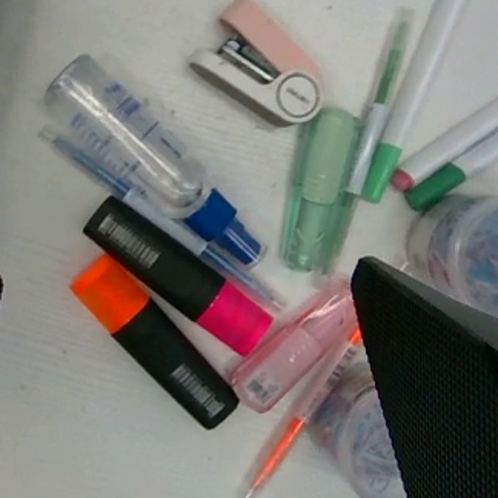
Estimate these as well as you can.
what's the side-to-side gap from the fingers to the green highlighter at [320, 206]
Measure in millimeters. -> 72 millimeters to the right
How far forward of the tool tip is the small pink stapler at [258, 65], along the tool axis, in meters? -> 0.149 meters
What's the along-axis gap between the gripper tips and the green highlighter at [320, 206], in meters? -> 0.107 meters
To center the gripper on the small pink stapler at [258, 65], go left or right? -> Right
